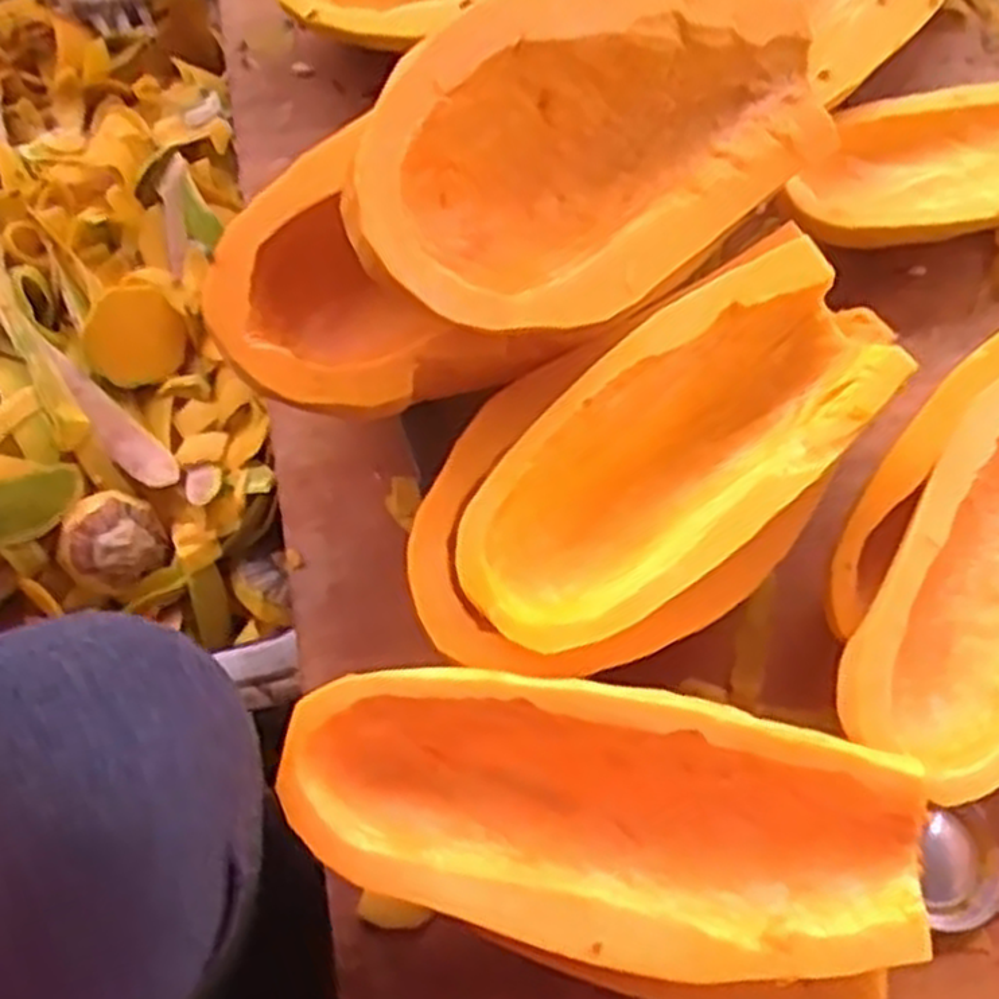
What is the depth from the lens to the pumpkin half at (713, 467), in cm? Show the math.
Edge pixels: (495, 629), (867, 310)
Actual span across the view ≈ 21.3 cm
Apparent span = √((867 - 495)² + (629 - 310)²) = 490 px
Focal length ≈ 1030 px
Distance = focal length · actual span / apparent span = 1030 · 21.3 / 490 = 44.8 cm
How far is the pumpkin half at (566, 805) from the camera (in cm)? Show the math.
Edge pixels: (278, 767), (919, 887)
Actual span across the view ≈ 25.7 cm
Apparent span = √((919 - 278)² + (887 - 767)²) = 652 px
Distance = focal length · actual span / apparent span = 1030 · 25.7 / 652 = 40.6 cm
